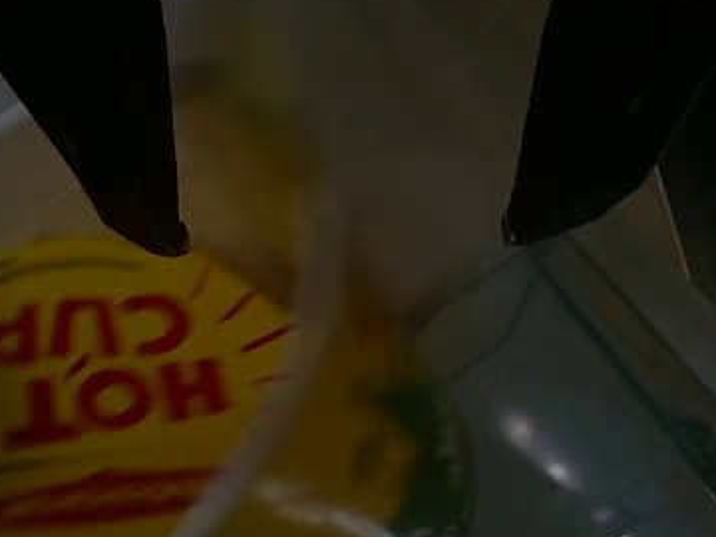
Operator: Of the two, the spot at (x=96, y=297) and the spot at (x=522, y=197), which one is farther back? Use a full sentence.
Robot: Out of the spot at (x=96, y=297) and the spot at (x=522, y=197), the one further from the camera is the spot at (x=96, y=297).
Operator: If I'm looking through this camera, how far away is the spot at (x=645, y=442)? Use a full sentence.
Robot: Relative to the camera, the spot at (x=645, y=442) sits at a depth of 169 millimetres.
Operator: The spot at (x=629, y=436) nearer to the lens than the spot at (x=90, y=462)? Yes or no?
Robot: no
